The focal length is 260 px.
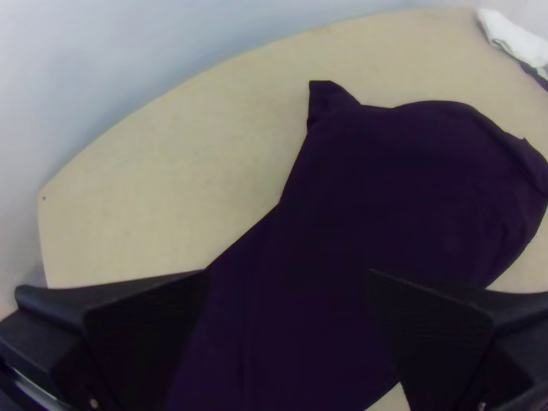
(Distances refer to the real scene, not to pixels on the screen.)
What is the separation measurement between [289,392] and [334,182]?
21.5 centimetres

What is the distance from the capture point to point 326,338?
0.218 meters

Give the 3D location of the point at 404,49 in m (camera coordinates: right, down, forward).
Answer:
(0.224, -0.276, 0.360)

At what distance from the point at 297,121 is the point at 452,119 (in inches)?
8.15

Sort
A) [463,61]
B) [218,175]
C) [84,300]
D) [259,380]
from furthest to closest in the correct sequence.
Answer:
[463,61] → [218,175] → [259,380] → [84,300]

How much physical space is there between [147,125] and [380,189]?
326mm

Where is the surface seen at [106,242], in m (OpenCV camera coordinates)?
(-0.216, 0.046, 0.286)

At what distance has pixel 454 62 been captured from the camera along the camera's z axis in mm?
346

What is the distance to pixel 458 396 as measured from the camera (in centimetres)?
4.1

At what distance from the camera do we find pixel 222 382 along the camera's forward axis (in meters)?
0.212

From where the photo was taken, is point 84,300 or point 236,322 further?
point 236,322

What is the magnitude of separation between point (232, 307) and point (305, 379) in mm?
99

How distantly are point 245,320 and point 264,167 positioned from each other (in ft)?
0.545

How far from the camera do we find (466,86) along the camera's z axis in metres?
0.323

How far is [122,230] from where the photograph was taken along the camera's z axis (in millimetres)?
289

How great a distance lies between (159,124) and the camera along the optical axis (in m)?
0.341

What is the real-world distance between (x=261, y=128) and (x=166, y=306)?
0.276 meters

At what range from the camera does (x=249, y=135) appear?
0.315 metres

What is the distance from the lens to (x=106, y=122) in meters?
0.372

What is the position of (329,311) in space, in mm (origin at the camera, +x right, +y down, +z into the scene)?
(51, 98, 224)

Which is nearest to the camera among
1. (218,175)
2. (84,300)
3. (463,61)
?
(84,300)

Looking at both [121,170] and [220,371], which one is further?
[121,170]

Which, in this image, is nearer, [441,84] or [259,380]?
[259,380]
